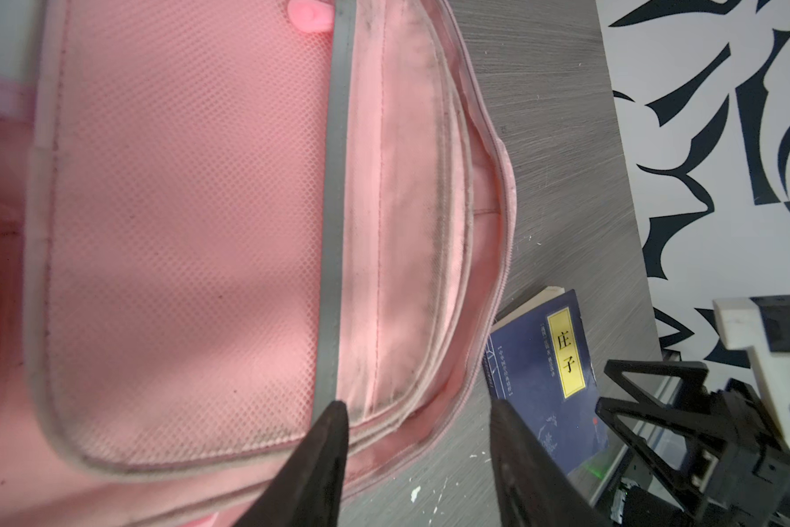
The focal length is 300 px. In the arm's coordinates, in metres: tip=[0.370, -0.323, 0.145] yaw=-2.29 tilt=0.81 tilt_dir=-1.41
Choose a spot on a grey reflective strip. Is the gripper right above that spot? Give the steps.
Grey reflective strip: pixel (327, 352)
Spot straight below the gripper: (350, 382)
Offset right in the image ≈ -0.012 m
Offset up in the image ≈ 0.014 m
Image right, in the arm's axes = (cos(yaw), sin(yaw)) = (cos(-2.29), sin(-2.29)) = (-0.659, -0.752)
Image up, in the arm's axes = (-sin(yaw), cos(yaw)) = (0.752, -0.659)
Move = offset right × image right + offset up × image up = -0.012 × (-0.659, -0.752) + 0.014 × (0.752, -0.659) = (0.018, 0.000) m
New position = tip + move = (0.370, -0.323) + (0.018, 0.000) = (0.388, -0.323) m
Length of the move = √(0.018² + 0.000²) = 0.018 m
Lined up (within 0.02 m)? 0.018 < 0.02, so yes
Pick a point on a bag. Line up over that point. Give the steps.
Bag: pixel (253, 256)
Spot straight below the gripper: (350, 382)
Offset right in the image ≈ -0.043 m
Offset up in the image ≈ 0.052 m
Image right, in the arm's axes = (cos(yaw), sin(yaw)) = (cos(-2.29), sin(-2.29)) = (-0.659, -0.752)
Image up, in the arm's axes = (-sin(yaw), cos(yaw)) = (0.752, -0.659)
Move = offset right × image right + offset up × image up = -0.043 × (-0.659, -0.752) + 0.052 × (0.752, -0.659) = (0.067, -0.002) m
New position = tip + move = (0.370, -0.323) + (0.067, -0.002) = (0.437, -0.325) m
Length of the move = √(0.067² + (-0.002)²) = 0.067 m
Lined up already (within 0.02 m)? 0.067 ≥ 0.02, so no
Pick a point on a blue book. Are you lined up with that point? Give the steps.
Blue book: pixel (536, 362)
Spot straight below the gripper: (350, 382)
Offset right in the image ≈ 0.230 m
Offset up in the image ≈ -0.031 m, ignoring height (the point only appears above the landing spot because of the viewpoint)
Image right, in the arm's axes = (cos(yaw), sin(yaw)) = (cos(-2.29), sin(-2.29)) = (-0.659, -0.752)
Image up, in the arm's axes = (-sin(yaw), cos(yaw)) = (0.752, -0.659)
Move = offset right × image right + offset up × image up = 0.230 × (-0.659, -0.752) + (-0.031) × (0.752, -0.659) = (-0.175, -0.153) m
New position = tip + move = (0.370, -0.323) + (-0.175, -0.153) = (0.195, -0.476) m
Length of the move = √((-0.175)² + (-0.153)²) = 0.232 m
Lined up (within 0.02 m)? 0.232 ≥ 0.02, so no
